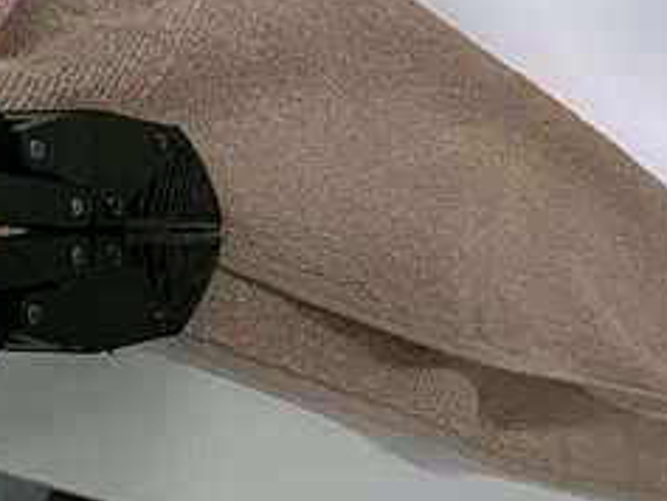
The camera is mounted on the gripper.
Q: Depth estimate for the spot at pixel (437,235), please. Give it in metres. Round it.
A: 0.24 metres.
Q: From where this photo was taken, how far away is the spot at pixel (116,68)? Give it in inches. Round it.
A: 8 inches.
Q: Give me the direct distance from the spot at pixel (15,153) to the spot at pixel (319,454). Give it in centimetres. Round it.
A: 13 centimetres.
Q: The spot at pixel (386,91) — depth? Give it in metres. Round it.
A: 0.25 metres.
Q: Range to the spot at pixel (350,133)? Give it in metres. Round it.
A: 0.24 metres.
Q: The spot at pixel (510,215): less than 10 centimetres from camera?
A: No.
